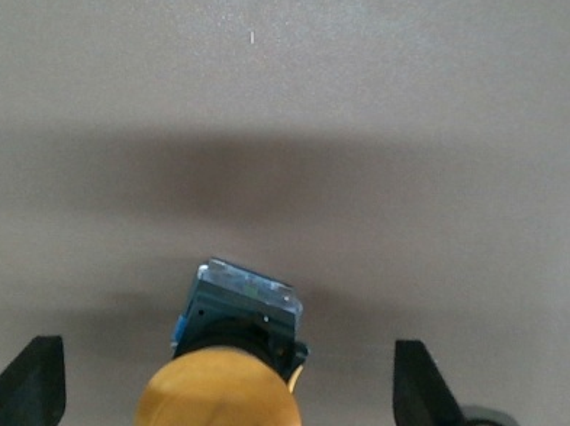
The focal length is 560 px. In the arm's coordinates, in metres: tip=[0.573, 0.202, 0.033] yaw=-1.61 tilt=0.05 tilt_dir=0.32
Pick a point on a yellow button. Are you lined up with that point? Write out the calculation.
Yellow button: pixel (218, 416)
Where the gripper would land: (234, 354)
Gap right in the image ~ -0.001 m
Gap up in the image ~ 0.002 m
Image right, in the arm's axes = (cos(yaw), sin(yaw)) = (cos(-1.61), sin(-1.61)) = (-0.039, -0.999)
Image up, in the arm's axes = (-sin(yaw), cos(yaw)) = (0.999, -0.039)
Move = gap right * image right + gap up * image up = -0.001 * (-0.039, -0.999) + 0.002 * (0.999, -0.039) = (0.002, 0.001) m
New position = tip + move = (0.573, 0.202) + (0.002, 0.001) = (0.575, 0.203) m
Distance to move = sqrt(0.002**2 + 0.001**2) = 0.002 m
Lined up (within 0.02 m)? 0.002 < 0.02, so yes
